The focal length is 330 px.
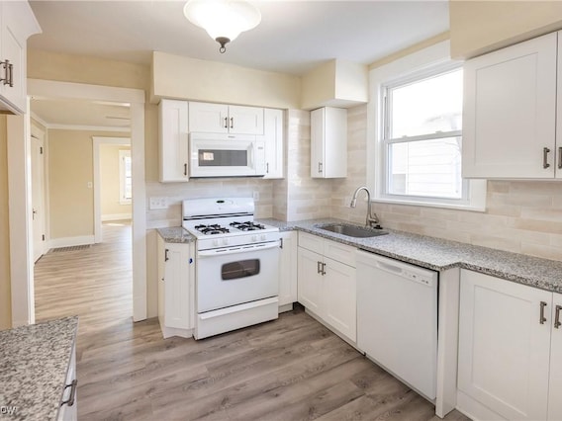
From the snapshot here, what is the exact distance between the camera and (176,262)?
9.21ft

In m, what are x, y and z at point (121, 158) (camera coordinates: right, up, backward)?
(-5.00, 1.62, -10.17)

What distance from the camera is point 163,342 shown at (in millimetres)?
2800

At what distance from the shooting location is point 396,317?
2.19 m

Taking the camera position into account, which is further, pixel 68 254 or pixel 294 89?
pixel 68 254

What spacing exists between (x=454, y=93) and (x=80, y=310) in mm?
4106

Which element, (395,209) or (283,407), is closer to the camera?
(283,407)

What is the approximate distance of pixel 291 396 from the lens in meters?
2.12

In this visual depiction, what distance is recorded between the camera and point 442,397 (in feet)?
6.32

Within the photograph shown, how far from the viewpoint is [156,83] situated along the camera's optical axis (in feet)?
9.36

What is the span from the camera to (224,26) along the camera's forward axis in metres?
1.75

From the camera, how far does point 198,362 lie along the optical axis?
8.21 ft

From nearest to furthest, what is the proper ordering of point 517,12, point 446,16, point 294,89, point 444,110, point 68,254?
point 517,12 → point 446,16 → point 444,110 → point 294,89 → point 68,254

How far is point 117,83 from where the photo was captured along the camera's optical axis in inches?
120

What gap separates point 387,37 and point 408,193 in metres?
1.34

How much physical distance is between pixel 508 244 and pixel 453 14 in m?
1.52

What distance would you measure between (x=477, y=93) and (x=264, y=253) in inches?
80.7

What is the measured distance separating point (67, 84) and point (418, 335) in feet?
11.2

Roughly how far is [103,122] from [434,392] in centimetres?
656

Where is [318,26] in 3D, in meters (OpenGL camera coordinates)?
(0.27, 1.36, -2.42)

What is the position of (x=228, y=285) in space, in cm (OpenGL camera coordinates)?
(-47, -66, -290)

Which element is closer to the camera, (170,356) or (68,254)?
(170,356)

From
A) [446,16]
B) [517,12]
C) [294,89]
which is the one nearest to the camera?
[517,12]
